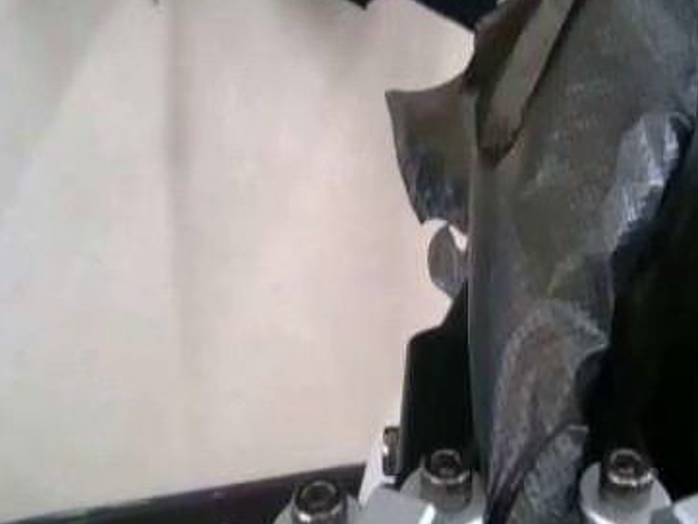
What distance is the surface at (x=41, y=339) from the camera at?
[A] 30.3 cm [B] 13.1 cm [C] 19.9 cm [D] 46.2 cm
[D] 46.2 cm
I want to know how far the surface at (x=180, y=39) is from the camera.
[A] 19.3 cm [B] 86.2 cm [C] 40.8 cm [D] 182.2 cm
[C] 40.8 cm
What's the distance between the surface at (x=8, y=513) and the surface at (x=219, y=2)?
[A] 20.8 cm [B] 12.8 cm [C] 33.8 cm [D] 7.9 cm
[C] 33.8 cm
Find how much deeper the surface at (x=8, y=513) is than the surface at (x=219, y=2) in this image.
[A] 36.7 cm [B] 67.9 cm [C] 19.9 cm [D] 10.7 cm
[D] 10.7 cm
Does the surface at (x=24, y=418) fall at a range of less than 100 cm from the camera?
[A] Yes [B] No
[A] Yes
In this picture, how far from the camera is the surface at (x=149, y=99)?
[A] 19.5 cm [B] 41.7 cm [C] 89.1 cm
[B] 41.7 cm
I want to know how far the surface at (x=225, y=66) is from the camera.
[A] 20.3 cm [B] 42.2 cm [C] 87.8 cm [D] 9.7 cm
[B] 42.2 cm
